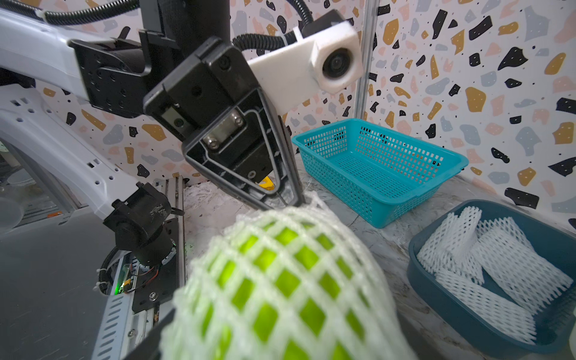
In the wrist camera view, aligning the jaws with the dark blue tray at (443, 308) takes a move of 223 millimeters right and 191 millimeters down.
Projected onto the approach axis, the distance from the fingertips to the dark blue tray at (443, 308) comes to 118 millimeters.
